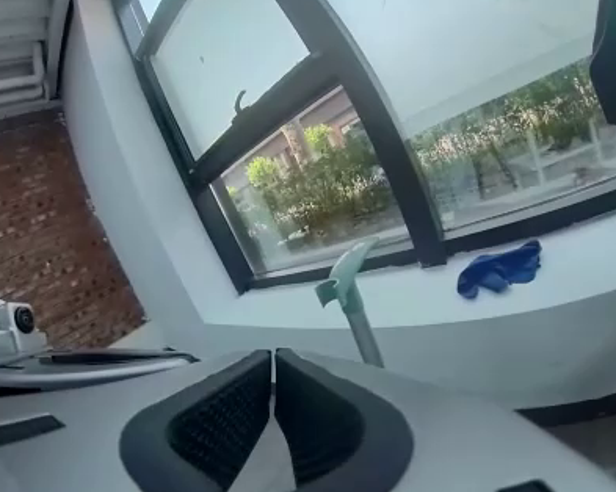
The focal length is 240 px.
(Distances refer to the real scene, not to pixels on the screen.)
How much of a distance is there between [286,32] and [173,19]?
2.381 feet

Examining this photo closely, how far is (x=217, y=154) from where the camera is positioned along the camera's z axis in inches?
37.69

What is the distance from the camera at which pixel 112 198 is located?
1.133m

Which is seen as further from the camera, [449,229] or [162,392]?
[449,229]

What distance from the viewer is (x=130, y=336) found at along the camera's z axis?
155.6 centimetres

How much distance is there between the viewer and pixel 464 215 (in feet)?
2.178

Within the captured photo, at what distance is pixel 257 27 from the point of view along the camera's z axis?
635 millimetres

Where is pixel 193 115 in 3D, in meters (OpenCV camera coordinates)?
(-0.543, -0.636, 0.962)

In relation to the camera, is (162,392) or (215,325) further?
(215,325)

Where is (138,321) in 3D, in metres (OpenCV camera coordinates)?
(-1.400, 0.667, 1.651)

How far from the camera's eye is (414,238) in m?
0.650

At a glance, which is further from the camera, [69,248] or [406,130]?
[69,248]

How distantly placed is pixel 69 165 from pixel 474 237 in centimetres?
266.3

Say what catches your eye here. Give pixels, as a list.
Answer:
- handle (355,289)

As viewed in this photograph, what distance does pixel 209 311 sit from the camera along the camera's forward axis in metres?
1.053

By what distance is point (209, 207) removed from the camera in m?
1.147

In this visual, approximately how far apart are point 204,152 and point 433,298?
1055 mm

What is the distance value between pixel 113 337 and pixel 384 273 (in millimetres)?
2021
